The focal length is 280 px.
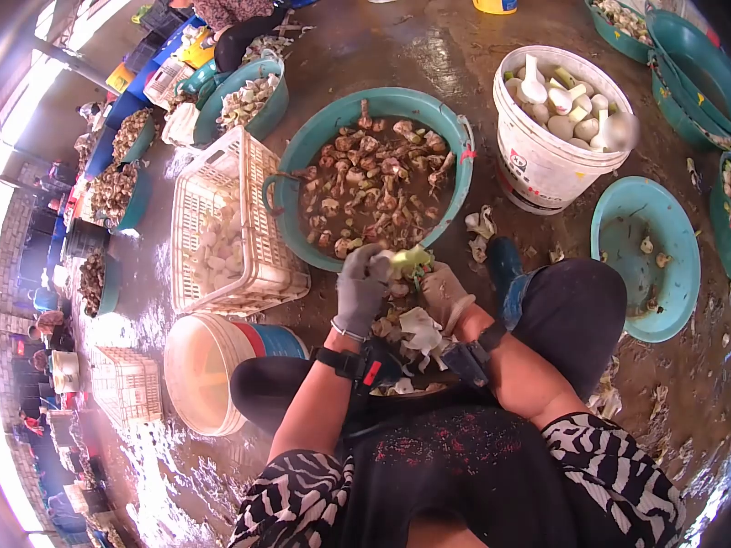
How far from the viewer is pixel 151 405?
1.016 meters

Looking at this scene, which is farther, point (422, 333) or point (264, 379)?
point (422, 333)

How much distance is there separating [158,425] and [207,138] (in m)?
1.508

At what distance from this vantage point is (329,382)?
0.347 metres

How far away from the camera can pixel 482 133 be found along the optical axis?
72.9 cm

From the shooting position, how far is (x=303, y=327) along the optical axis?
852 millimetres

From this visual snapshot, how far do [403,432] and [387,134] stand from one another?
74.1 cm

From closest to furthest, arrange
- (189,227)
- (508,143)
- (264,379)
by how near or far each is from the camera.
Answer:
(264,379) < (508,143) < (189,227)

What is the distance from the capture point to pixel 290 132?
1.016 metres

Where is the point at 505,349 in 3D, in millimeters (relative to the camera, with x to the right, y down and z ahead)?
(178, 94, 318)

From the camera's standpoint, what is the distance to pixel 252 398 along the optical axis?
42.3 cm

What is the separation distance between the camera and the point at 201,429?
0.540 m

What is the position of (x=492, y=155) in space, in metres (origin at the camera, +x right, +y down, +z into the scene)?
(0.373, -0.349, 0.716)

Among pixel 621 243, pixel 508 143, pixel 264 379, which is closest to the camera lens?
pixel 264 379

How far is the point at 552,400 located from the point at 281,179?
817mm

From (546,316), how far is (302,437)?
348 mm

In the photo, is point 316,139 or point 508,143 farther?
point 316,139

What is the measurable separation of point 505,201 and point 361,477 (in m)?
0.735

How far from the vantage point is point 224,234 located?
821mm

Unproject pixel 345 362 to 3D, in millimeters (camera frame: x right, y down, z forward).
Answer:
(-27, 118, 363)

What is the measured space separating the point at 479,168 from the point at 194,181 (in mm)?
970

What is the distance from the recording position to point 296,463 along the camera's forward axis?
247mm

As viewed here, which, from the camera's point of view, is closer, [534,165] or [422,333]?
[534,165]
